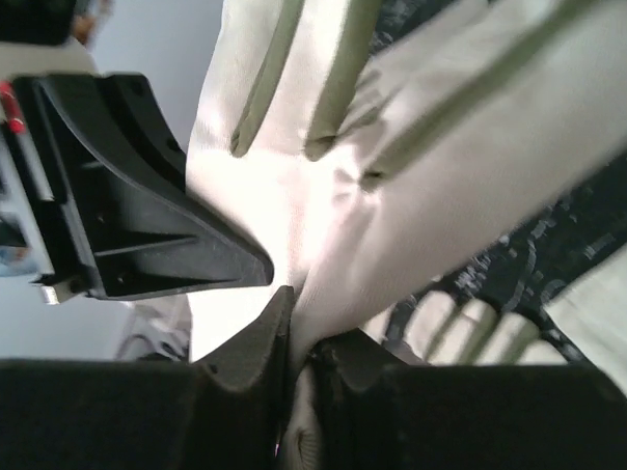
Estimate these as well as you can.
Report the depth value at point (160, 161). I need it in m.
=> around 0.188 m
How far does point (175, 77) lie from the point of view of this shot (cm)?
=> around 74.1 cm
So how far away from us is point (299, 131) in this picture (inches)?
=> around 5.3 in
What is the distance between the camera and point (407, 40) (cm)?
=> around 57.8 cm
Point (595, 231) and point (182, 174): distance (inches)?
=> around 14.8 in
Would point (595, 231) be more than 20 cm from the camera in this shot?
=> yes
